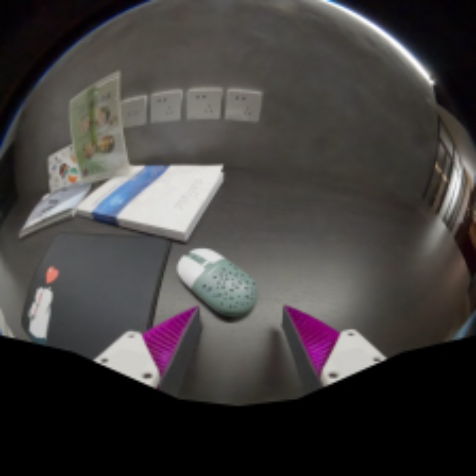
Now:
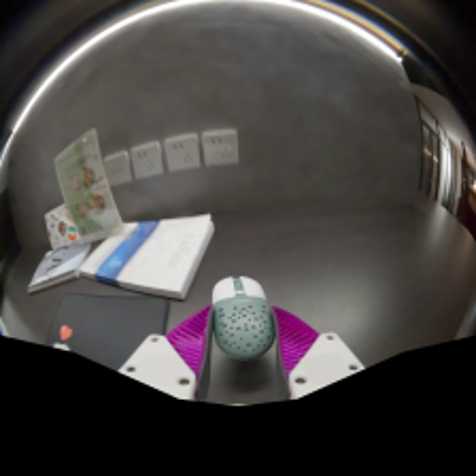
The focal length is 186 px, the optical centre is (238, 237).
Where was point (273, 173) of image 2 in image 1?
[290, 140]
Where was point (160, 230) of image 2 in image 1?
[168, 174]
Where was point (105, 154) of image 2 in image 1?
[124, 96]
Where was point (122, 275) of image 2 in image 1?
[122, 213]
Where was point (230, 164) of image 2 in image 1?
[250, 123]
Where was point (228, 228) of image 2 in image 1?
[237, 183]
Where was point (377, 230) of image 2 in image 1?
[379, 218]
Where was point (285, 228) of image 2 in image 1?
[294, 193]
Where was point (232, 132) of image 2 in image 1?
[258, 94]
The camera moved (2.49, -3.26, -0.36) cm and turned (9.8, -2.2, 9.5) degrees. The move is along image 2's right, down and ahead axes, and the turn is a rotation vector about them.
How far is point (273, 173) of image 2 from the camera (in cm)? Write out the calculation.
In image 1: (290, 140)
Lens distortion: too large to triangulate
Depth ≈ 49.2 cm
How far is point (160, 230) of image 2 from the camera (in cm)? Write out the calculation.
In image 1: (168, 174)
Lens distortion: too large to triangulate
Depth ≈ 42.3 cm
